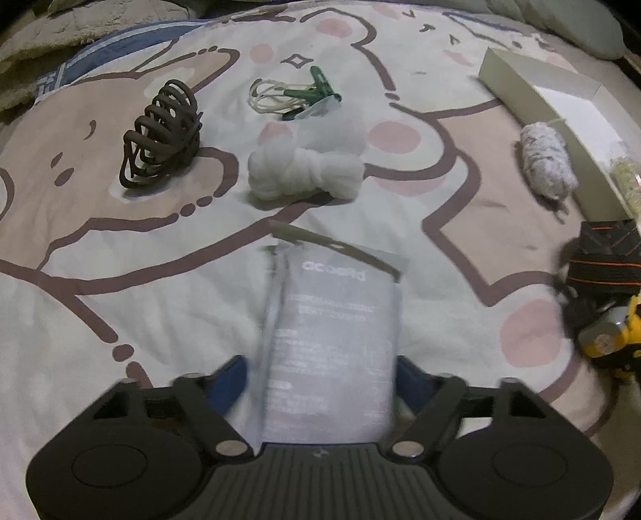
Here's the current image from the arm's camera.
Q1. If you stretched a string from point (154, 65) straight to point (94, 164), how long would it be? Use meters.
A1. 0.185 meters.

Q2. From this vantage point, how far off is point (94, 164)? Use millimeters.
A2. 199 millimeters.

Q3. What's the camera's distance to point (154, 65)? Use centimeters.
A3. 25.7 centimeters.

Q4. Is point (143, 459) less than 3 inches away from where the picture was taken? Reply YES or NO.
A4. YES.

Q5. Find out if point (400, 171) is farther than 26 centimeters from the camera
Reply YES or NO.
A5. NO.

